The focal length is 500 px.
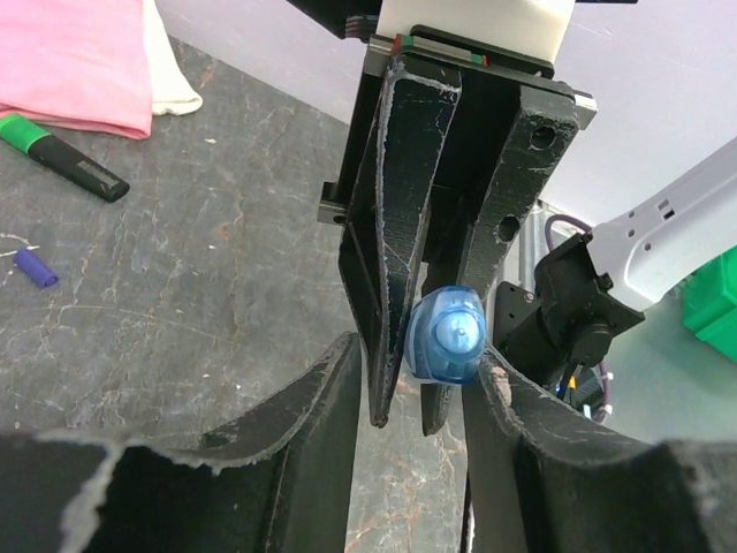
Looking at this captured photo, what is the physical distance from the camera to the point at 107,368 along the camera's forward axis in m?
0.353

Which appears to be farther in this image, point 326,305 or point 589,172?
point 589,172

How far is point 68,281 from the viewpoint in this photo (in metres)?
0.381

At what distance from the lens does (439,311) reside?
0.108 metres

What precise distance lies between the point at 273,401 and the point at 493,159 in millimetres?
108

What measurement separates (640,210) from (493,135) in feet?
0.886

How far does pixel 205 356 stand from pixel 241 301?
0.059 metres

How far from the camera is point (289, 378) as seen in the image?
1.296 feet

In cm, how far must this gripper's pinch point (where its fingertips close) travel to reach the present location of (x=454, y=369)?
4.3

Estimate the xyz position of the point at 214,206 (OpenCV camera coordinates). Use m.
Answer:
(-0.141, -0.064, 0.477)

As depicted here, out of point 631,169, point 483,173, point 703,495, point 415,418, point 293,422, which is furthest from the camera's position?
point 631,169

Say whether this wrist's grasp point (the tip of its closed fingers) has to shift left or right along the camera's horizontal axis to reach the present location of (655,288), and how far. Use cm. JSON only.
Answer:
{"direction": "right", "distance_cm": 20.6}

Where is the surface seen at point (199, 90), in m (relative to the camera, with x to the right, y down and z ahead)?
(-0.186, -0.208, 0.574)

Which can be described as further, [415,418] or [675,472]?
[415,418]

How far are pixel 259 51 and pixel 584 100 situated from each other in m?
0.573

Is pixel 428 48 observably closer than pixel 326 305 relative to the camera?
Yes

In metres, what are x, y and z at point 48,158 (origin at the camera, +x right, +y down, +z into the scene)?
(-0.257, -0.096, 0.428)

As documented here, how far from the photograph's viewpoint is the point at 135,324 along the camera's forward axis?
378 millimetres

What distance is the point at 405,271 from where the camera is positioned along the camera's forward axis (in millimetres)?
168

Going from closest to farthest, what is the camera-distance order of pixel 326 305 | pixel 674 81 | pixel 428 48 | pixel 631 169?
pixel 428 48 < pixel 326 305 < pixel 674 81 < pixel 631 169

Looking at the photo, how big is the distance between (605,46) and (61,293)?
23.19 inches

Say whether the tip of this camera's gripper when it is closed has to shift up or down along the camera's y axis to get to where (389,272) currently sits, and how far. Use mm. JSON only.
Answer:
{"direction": "up", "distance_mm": 20}

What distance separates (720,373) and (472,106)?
2.133 feet

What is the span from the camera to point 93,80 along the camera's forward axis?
0.480 m

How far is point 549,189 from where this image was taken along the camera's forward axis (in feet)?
2.299

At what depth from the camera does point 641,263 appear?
0.353 metres

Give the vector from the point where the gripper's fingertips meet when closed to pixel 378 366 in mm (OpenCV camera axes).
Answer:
(-9, 14, 33)
